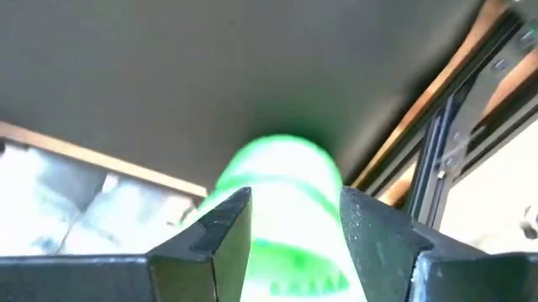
sideways move to the green basket at (282, 181) (centimetres; use signs: + is right) ... -0.4
distance from camera to the green basket at (282, 181) (centimetres) ... 21.7
